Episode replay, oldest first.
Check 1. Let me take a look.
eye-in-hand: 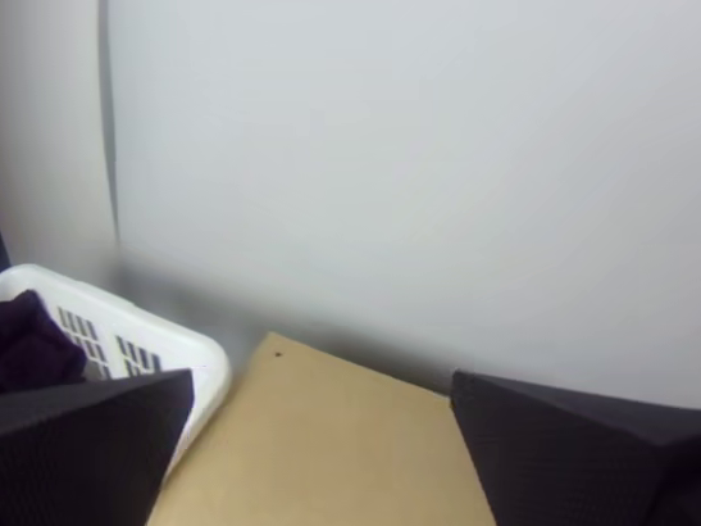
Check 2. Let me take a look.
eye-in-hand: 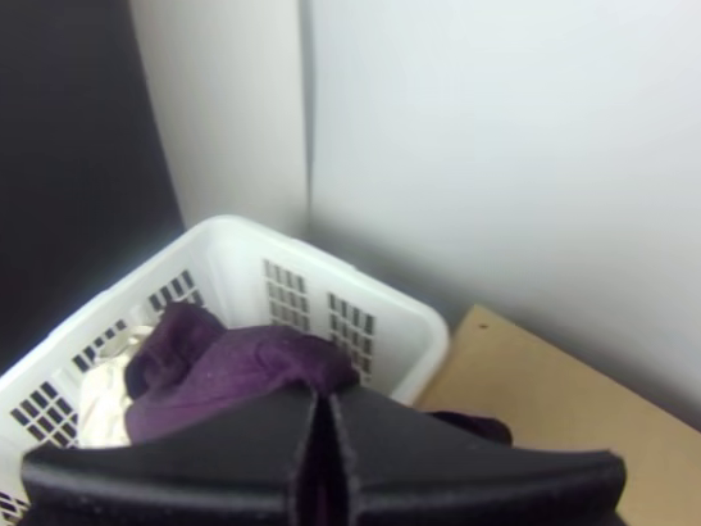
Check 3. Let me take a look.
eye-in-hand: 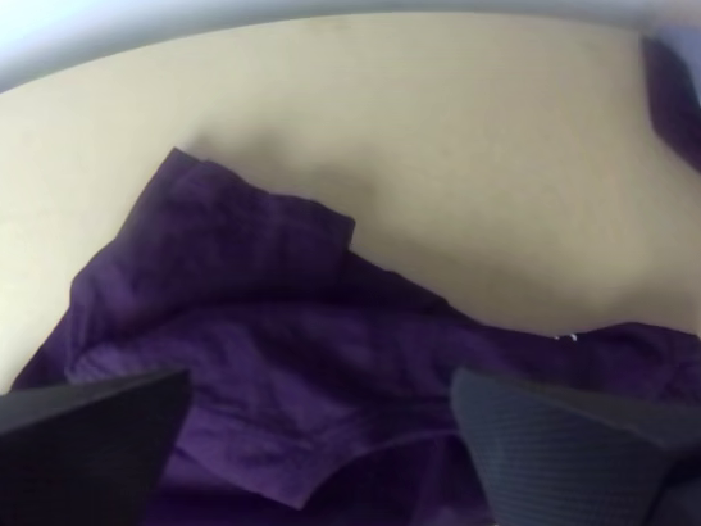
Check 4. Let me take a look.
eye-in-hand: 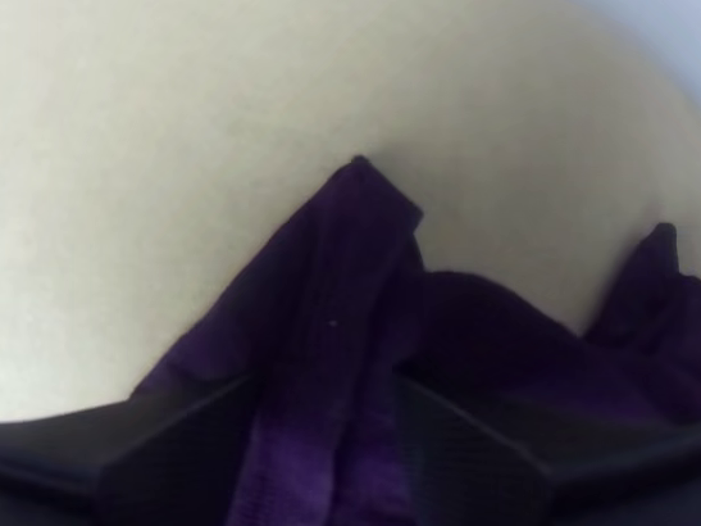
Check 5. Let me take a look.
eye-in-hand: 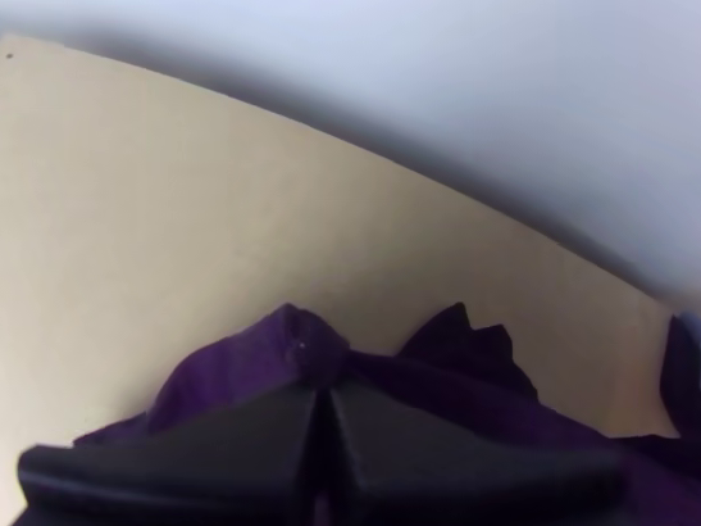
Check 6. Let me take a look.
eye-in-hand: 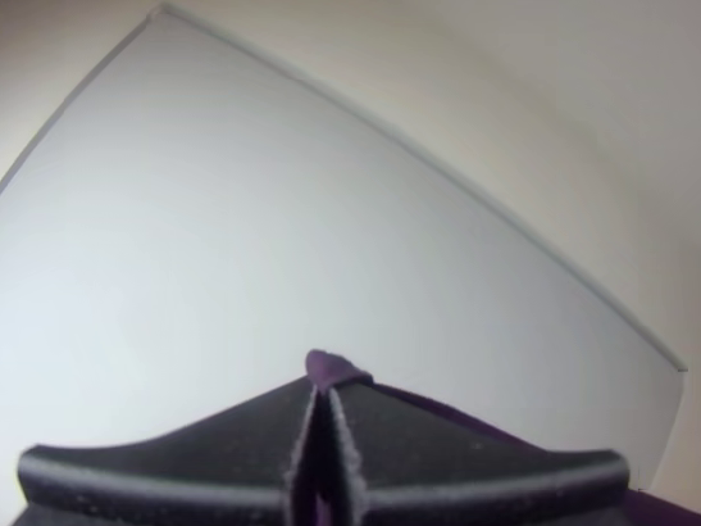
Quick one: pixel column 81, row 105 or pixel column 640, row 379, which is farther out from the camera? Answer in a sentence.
Between pixel column 640, row 379 and pixel column 81, row 105, the object deeper in the scene is pixel column 640, row 379.
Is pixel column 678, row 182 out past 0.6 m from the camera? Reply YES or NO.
YES
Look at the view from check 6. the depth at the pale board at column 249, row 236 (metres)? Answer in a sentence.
Relative to the camera, the pale board at column 249, row 236 sits at a depth of 0.890 m.
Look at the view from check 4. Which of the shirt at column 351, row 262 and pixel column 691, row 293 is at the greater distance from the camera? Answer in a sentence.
Measured from the camera, the farther of the shirt at column 351, row 262 and pixel column 691, row 293 is pixel column 691, row 293.
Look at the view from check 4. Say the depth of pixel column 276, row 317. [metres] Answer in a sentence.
Looking through the camera, pixel column 276, row 317 is about 0.103 m away.
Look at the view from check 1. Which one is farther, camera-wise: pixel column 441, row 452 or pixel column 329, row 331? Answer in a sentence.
When pixel column 441, row 452 and pixel column 329, row 331 are compared by camera distance, the farther is pixel column 329, row 331.
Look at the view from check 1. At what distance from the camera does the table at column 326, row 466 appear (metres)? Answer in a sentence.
In camera coordinates, the table at column 326, row 466 has a depth of 0.367 m.
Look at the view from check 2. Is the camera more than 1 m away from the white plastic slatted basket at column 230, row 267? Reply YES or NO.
NO
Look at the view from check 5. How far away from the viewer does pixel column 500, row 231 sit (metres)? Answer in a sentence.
The camera is separated from pixel column 500, row 231 by 0.472 m.
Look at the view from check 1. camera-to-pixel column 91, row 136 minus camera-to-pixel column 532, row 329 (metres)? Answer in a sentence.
Pixel column 91, row 136 is farther from the camera than pixel column 532, row 329 by 0.106 m.
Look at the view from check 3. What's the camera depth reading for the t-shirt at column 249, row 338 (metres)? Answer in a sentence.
The t-shirt at column 249, row 338 appears at a camera distance of 0.227 m.
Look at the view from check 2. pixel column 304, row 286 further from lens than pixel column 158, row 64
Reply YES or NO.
NO
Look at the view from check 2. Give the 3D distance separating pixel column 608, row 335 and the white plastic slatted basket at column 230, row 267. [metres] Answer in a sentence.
Between pixel column 608, row 335 and the white plastic slatted basket at column 230, row 267, the distance is 0.587 m.
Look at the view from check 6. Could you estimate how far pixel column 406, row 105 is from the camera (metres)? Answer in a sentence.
Measured from the camera, pixel column 406, row 105 is 1.055 m away.
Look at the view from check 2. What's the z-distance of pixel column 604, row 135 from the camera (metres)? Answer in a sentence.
Relative to the camera, pixel column 604, row 135 sits at a depth of 0.435 m.
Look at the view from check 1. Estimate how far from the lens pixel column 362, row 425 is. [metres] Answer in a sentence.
The image puts pixel column 362, row 425 at a depth of 0.409 m.
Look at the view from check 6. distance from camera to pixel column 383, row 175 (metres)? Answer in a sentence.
The distance from the camera to pixel column 383, row 175 comes out to 1.009 m.
